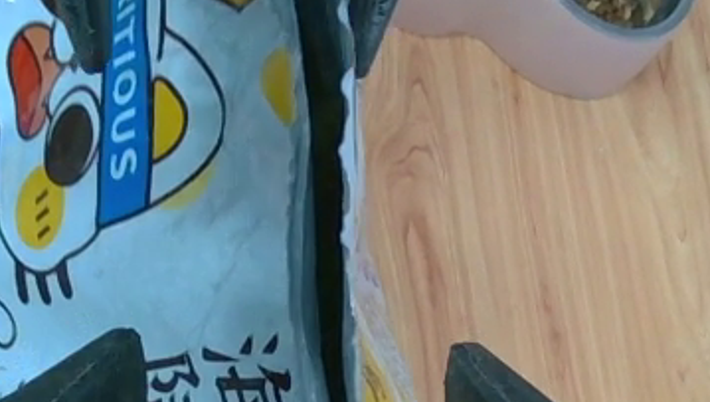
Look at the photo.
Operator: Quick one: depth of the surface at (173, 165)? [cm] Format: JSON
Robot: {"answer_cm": 19.9}
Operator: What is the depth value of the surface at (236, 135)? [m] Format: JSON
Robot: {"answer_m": 0.192}
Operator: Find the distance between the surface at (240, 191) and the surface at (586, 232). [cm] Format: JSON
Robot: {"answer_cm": 37.1}
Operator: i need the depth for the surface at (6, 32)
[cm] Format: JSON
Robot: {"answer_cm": 24.4}
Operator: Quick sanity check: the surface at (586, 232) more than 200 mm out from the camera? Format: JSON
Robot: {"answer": true}
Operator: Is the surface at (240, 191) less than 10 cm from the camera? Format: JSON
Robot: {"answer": false}
